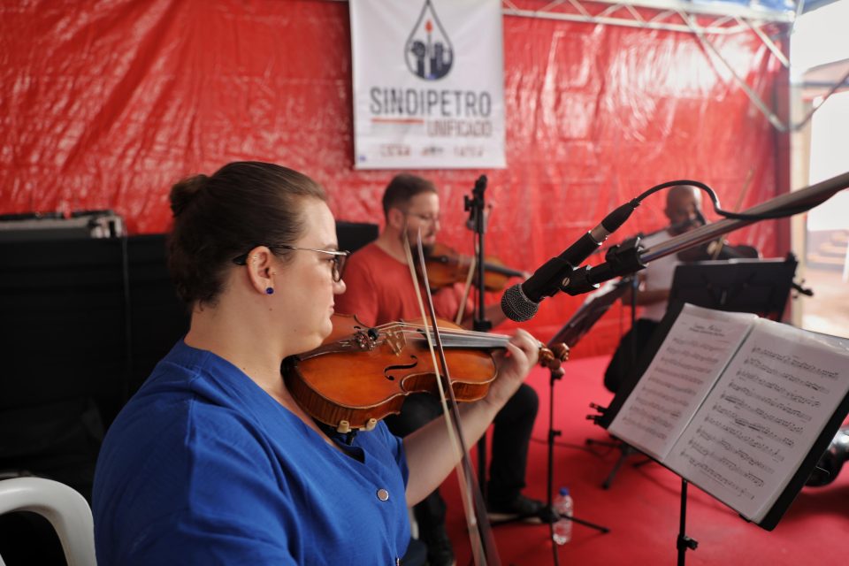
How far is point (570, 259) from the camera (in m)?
1.013
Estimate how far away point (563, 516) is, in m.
2.430
